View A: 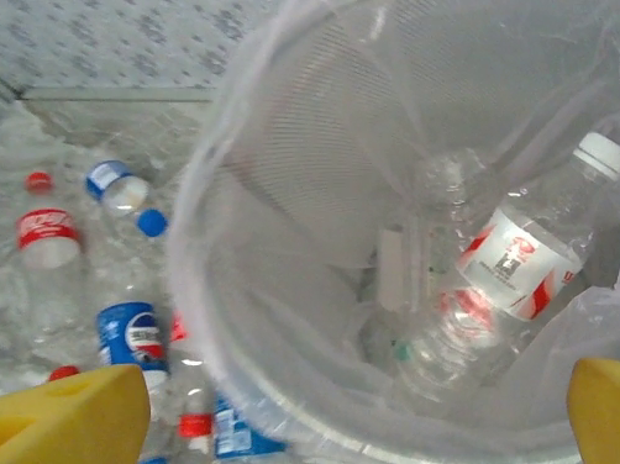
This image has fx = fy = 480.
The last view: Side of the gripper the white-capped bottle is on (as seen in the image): right
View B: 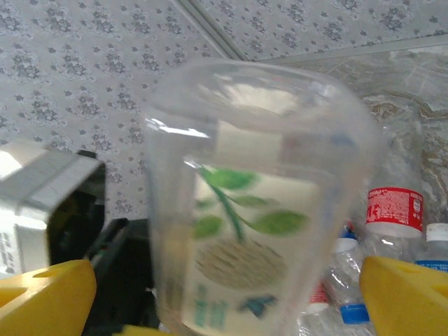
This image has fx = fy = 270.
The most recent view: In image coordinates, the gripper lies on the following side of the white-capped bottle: left.
